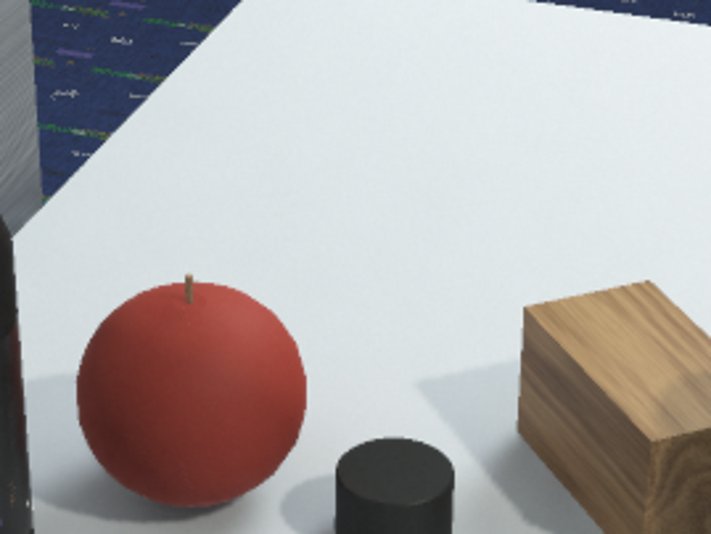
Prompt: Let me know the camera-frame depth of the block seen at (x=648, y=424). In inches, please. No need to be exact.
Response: 29 in

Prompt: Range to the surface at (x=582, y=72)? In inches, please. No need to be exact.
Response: 43 in

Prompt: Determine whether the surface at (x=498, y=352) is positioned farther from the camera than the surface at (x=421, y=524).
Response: yep

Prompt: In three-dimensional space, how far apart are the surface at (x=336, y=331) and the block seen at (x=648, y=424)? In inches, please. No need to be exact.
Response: 7 in

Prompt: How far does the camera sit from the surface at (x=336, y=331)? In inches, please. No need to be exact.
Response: 34 in

